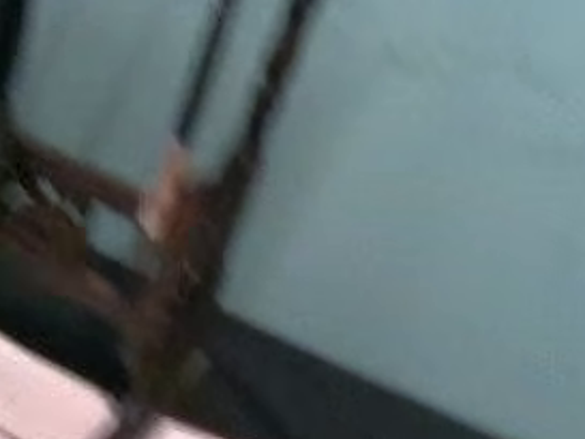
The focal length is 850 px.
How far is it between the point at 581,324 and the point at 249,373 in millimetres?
170

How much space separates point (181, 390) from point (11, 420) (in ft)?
0.233

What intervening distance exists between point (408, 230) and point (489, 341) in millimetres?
73

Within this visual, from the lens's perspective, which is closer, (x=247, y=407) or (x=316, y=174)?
(x=247, y=407)

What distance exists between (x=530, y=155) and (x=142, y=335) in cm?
20.8

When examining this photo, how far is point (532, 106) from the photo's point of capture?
0.406 m

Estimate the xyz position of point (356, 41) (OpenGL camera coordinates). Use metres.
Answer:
(0.031, 0.086, -0.416)

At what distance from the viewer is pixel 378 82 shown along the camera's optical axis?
1.375 feet

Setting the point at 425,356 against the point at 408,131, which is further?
the point at 425,356

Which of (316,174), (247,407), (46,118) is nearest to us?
(247,407)

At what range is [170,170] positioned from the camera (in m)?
0.303

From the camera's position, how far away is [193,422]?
376 mm

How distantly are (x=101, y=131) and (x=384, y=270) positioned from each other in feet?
0.564

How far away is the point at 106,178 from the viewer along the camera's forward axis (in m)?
0.326

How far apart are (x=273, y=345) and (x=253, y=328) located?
1.6 centimetres

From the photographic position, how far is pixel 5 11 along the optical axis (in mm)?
299

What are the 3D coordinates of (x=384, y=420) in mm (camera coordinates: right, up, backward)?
(47, -104, -432)

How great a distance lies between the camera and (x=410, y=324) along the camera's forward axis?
452 mm

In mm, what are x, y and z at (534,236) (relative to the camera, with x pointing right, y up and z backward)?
(119, -9, -423)

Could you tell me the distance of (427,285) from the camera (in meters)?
0.443

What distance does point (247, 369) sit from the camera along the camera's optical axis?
42.8 cm

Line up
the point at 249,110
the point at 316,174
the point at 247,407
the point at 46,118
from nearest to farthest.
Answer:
the point at 249,110 → the point at 247,407 → the point at 316,174 → the point at 46,118
